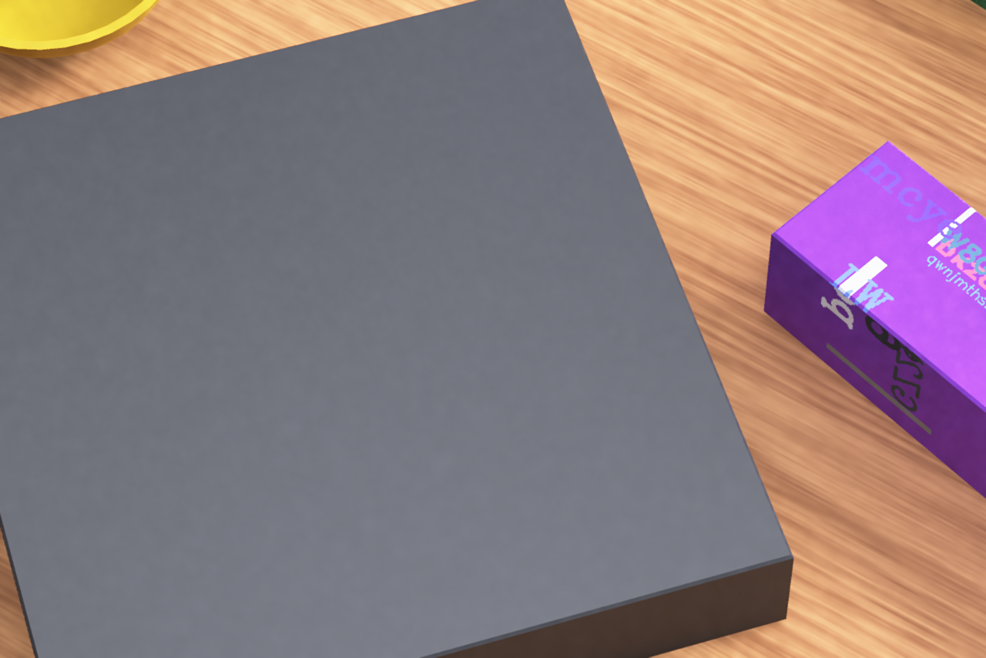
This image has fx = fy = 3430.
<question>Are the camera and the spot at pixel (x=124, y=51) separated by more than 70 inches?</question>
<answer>No</answer>
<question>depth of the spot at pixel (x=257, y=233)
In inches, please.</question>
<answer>36.5 inches</answer>
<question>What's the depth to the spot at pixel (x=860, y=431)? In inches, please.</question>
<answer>36.6 inches</answer>
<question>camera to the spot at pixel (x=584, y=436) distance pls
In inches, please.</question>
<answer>35.1 inches</answer>
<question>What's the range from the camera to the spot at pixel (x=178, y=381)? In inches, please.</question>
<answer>35.5 inches</answer>
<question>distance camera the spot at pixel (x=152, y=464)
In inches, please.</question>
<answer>34.9 inches</answer>
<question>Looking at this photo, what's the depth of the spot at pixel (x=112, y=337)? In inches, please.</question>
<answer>35.8 inches</answer>
